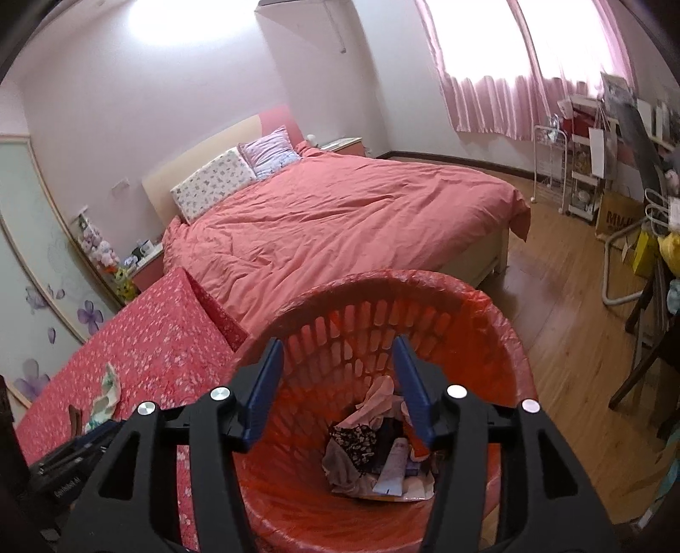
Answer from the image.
Camera-to-spot at <339, 400> range (inches)? Format: JSON
Answer:
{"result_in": 14.8}
What's the distance to the salmon duvet at <340, 221> from the camera position (inches)? Format: JSON
Answer:
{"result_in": 37.9}
In the actual world, the spot at <278, 148> is how far from the bin at <488, 323> (inches)? Format: JSON
Answer:
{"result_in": 90.3}
Estimate how far from the lens the bin at <488, 323> is. [inches] Format: JSON
Answer:
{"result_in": 7.4}
In this picture, how far from the camera is the spot at <279, 266> (inches)? Format: JSON
Answer:
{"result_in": 33.5}
Depth reading at the spot at <279, 150> (inches)? Format: JSON
Answer:
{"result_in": 80.8}
